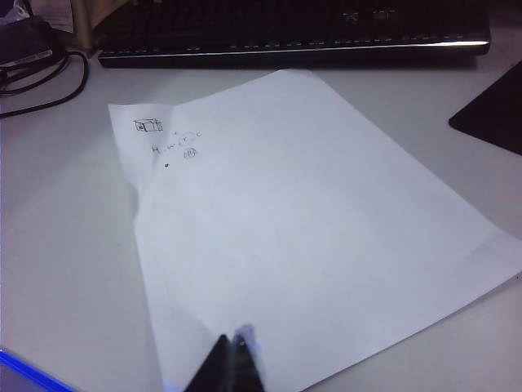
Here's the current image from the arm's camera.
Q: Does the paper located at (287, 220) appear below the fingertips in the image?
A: No.
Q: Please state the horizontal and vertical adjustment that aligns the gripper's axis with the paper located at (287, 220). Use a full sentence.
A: It's 21 millimeters right and 67 millimeters down in the gripper's frame.
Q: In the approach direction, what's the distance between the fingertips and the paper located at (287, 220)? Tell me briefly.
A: About 146 millimeters, forward only.
